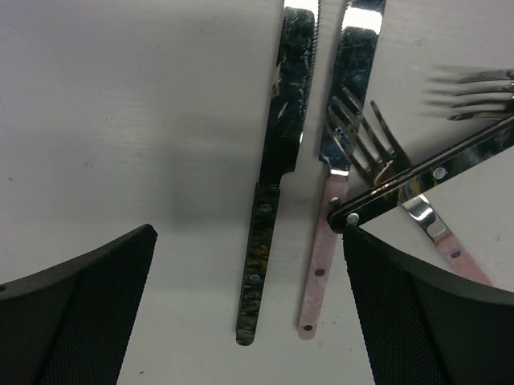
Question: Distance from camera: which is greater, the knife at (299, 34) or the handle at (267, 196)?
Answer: the handle

